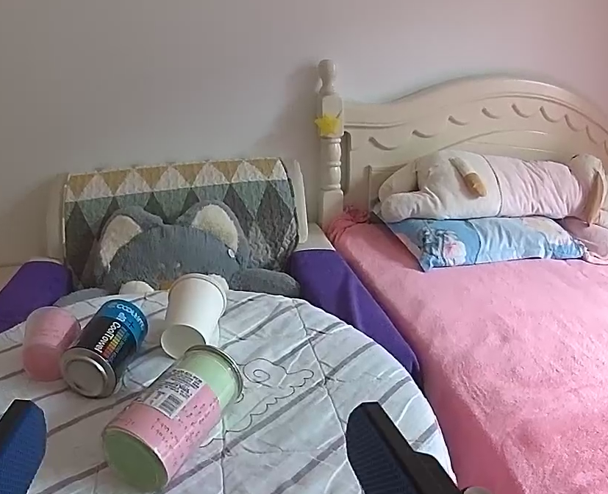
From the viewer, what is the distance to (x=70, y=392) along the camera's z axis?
0.412 metres

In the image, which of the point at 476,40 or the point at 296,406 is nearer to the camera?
the point at 296,406

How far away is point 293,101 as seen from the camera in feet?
4.501

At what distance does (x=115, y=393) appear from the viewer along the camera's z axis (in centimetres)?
42.1

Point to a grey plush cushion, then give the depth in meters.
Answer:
(172, 244), 1.087 meters

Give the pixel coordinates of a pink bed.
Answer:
[606,395]

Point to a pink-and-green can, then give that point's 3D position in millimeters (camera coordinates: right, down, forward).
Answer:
[172,423], at (-96, 134, 314)

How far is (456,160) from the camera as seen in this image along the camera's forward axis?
4.329 ft

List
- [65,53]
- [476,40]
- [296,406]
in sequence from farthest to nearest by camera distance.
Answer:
[476,40] > [65,53] > [296,406]

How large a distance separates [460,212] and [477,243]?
0.113m

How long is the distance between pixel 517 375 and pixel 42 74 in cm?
147.3

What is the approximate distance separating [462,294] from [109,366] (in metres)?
0.827

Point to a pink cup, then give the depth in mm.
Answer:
(48,341), 419 mm

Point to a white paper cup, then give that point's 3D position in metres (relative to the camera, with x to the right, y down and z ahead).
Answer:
(194, 315), at (-0.121, 0.076, 0.489)

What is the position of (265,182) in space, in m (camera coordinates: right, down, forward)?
(-0.105, -0.182, 1.284)

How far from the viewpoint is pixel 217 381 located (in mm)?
375

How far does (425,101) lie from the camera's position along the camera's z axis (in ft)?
4.656

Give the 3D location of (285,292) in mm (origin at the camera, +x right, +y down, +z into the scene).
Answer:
(-42, 105, 1058)

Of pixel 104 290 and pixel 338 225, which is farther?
pixel 338 225

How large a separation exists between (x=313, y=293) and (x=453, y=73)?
98.3 cm

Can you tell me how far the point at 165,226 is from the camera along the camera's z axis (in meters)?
1.116

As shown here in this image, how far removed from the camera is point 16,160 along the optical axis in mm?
1236

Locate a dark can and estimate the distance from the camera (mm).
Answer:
(104,348), 408 mm
